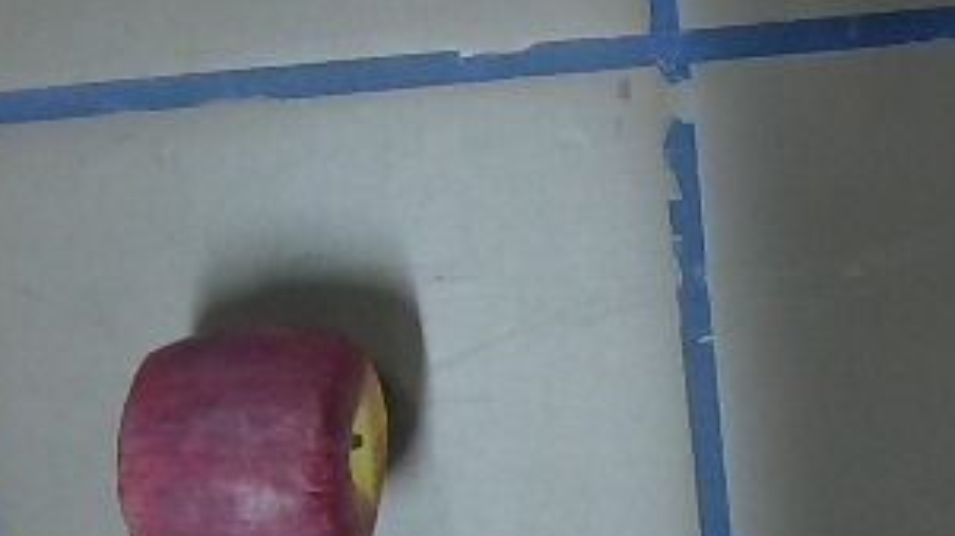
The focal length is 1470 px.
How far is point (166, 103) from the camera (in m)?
0.450
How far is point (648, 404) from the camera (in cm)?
46.6
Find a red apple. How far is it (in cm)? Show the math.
Position in the image: (255, 429)
Opposite edges: (118, 456), (385, 456)
Apparent size = 385 - 118 = 267 px
Physical size ≈ 7.5 cm
Distance from the camera = focal length · physical size / apparent size = 1470 · 7.5 / 267 = 41.3 cm
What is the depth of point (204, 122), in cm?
45.1
